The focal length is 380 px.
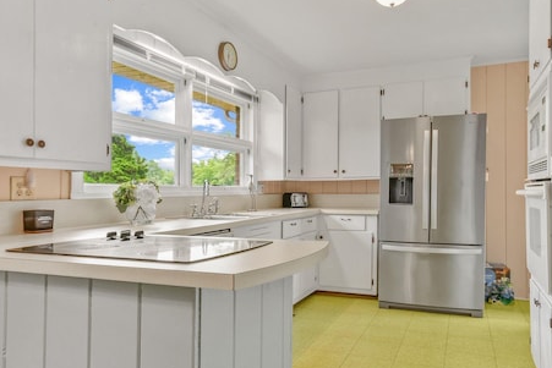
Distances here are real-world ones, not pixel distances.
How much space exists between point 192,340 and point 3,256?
69 centimetres

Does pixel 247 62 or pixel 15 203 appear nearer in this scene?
pixel 15 203

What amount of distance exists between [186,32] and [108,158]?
3.90 feet

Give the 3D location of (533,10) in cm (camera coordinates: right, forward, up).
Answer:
(151, 210, 102)

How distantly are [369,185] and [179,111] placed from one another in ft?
7.61

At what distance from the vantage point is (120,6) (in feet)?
7.42

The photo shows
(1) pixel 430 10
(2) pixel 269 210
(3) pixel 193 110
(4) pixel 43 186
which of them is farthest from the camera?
(2) pixel 269 210

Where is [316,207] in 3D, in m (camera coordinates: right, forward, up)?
(0.51, 4.67, -0.28)

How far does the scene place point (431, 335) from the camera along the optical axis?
115 inches

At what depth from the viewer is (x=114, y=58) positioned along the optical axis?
2574 millimetres

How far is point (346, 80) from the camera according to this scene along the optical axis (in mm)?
4328

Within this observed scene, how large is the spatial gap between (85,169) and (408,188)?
107 inches

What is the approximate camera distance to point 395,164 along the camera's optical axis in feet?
11.9

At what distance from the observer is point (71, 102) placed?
1841mm

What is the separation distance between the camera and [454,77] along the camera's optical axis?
379 cm

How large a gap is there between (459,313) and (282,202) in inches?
88.0

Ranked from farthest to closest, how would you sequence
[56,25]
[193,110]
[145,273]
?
[193,110]
[56,25]
[145,273]

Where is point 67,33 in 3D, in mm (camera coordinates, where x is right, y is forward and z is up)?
(-922, 1806, 676)

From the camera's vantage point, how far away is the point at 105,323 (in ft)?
3.83

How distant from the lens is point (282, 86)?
4.11 meters

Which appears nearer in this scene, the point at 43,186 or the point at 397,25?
the point at 43,186

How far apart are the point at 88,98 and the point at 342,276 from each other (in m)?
2.94

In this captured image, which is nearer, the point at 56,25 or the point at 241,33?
the point at 56,25
